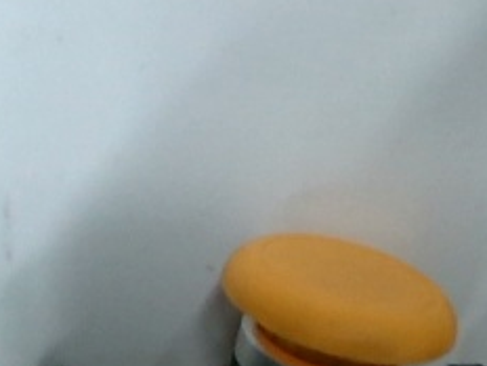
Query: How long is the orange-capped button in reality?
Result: ~1.6 in
